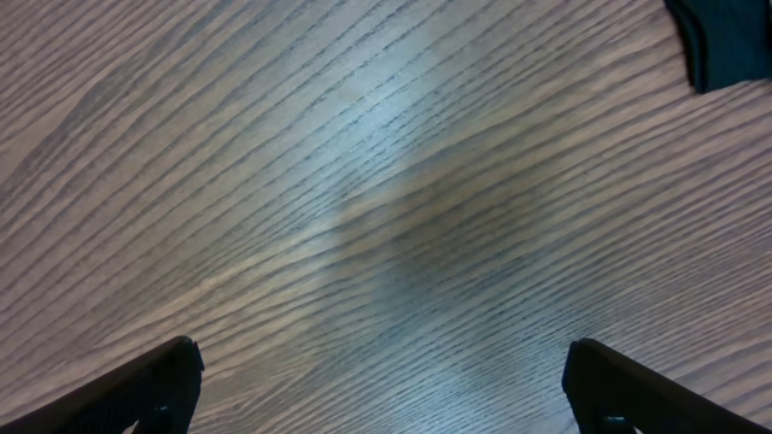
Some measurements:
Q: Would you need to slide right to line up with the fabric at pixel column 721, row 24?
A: Yes
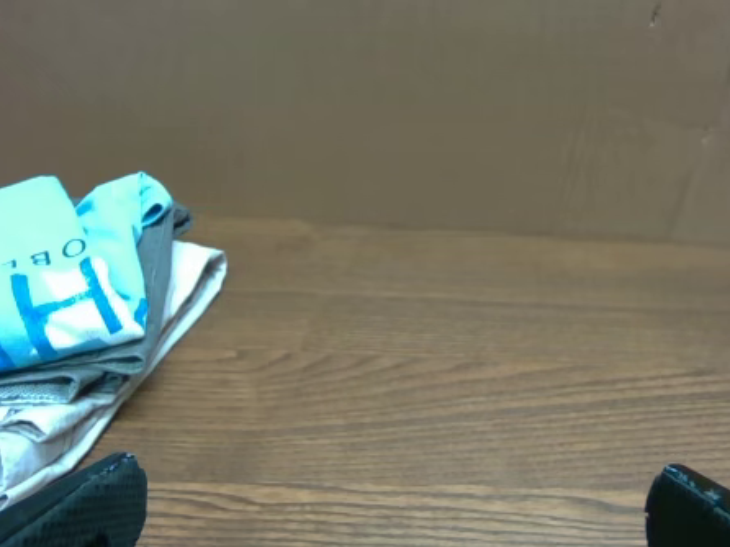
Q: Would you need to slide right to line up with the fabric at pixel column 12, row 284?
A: No
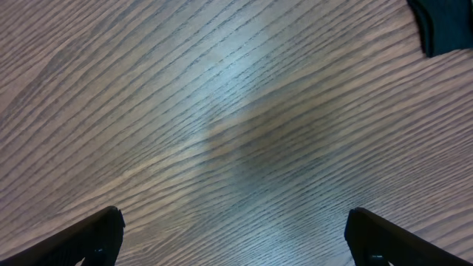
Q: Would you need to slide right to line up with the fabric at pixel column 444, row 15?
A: Yes
